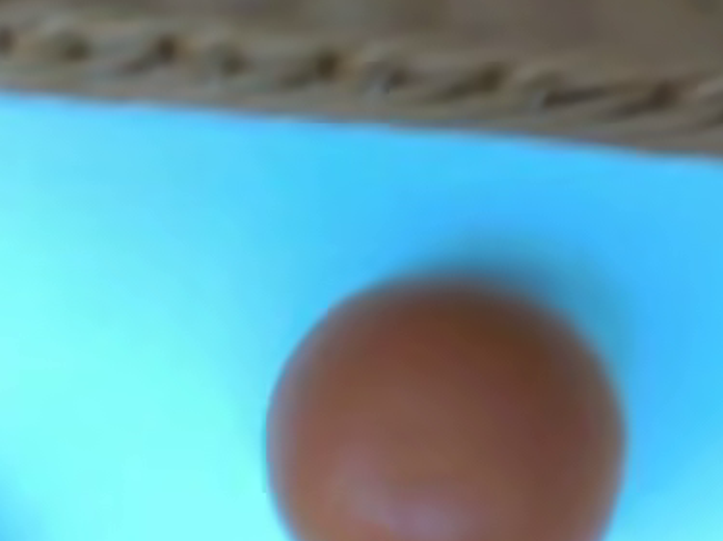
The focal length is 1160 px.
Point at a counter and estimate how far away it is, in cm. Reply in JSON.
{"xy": [64, 303], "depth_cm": 24.4}
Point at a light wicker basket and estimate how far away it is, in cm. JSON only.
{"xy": [390, 60], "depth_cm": 17.0}
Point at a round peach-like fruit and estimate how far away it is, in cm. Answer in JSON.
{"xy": [446, 447], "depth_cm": 19.2}
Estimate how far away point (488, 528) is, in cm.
19.1
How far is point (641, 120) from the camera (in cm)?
16.9
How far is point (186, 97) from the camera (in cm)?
17.3
